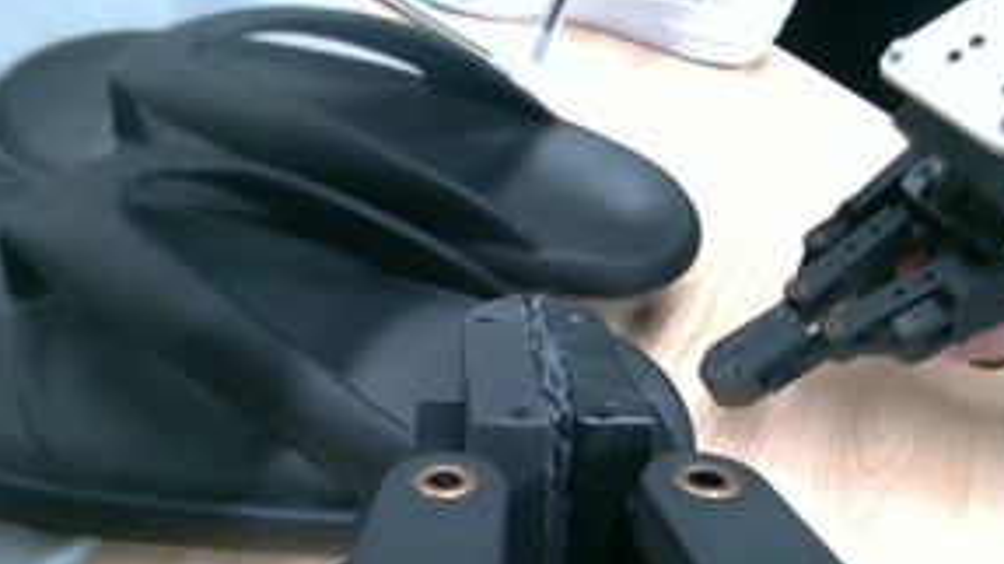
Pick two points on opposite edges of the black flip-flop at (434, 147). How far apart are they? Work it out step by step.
Actual size ≈ 26.7 cm
Edges: (23, 59), (690, 203)
Size in pixels = √((690 - 23)² + (203 - 59)²) = 682 px
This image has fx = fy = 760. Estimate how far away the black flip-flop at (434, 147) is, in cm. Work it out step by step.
Depth = focal length × actual size / size in pixels = 760 × 26.7 / 682 = 29.8 cm
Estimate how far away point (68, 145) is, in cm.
26.7
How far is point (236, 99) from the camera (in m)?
0.252
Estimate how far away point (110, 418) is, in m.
0.216
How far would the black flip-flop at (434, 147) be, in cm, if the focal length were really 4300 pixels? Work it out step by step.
Depth = focal length × actual size / size in pixels = 4300 × 26.7 / 682 = 168.3 cm
